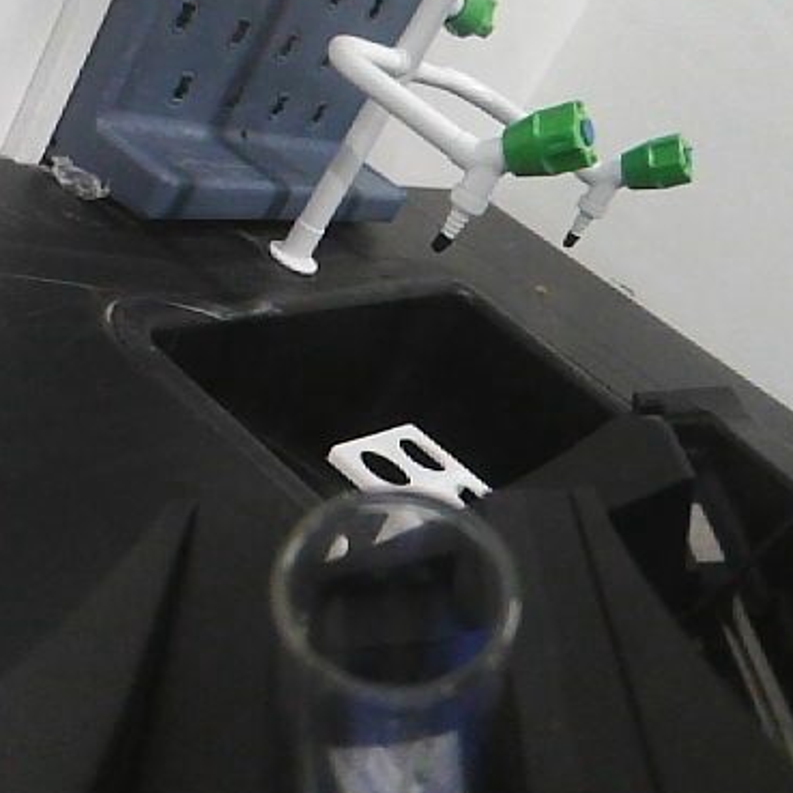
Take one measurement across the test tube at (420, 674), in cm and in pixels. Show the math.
Real size: about 1.7 cm
Edge pixels: (282, 674), (501, 674)
Size in pixels = 501 - 282 = 219 px
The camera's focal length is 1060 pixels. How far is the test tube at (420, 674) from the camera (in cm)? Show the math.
Depth = focal length * real size / size in pixels = 1060 * 1.7 / 219 = 8.2 cm
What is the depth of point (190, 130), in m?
0.853
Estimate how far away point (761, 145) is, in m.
1.237
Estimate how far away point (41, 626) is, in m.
0.412
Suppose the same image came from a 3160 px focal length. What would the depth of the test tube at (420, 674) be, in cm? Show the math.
Depth = focal length * real size / size in pixels = 3160 * 1.7 / 219 = 24.5 cm
